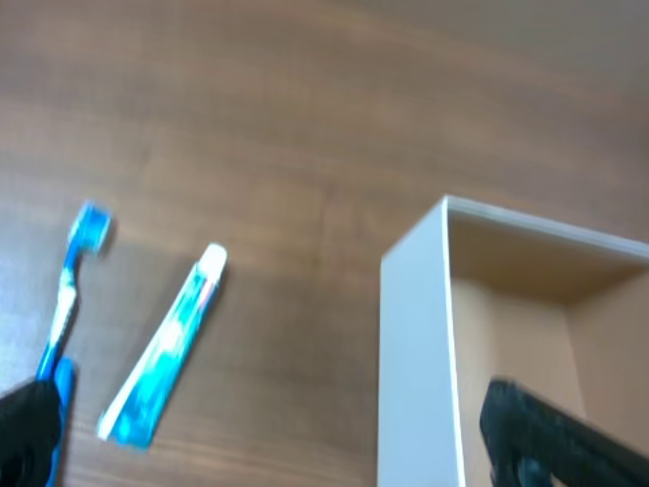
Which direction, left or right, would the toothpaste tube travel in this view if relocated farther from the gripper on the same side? left
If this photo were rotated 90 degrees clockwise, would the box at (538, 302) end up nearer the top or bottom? bottom
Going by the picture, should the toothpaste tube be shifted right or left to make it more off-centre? left
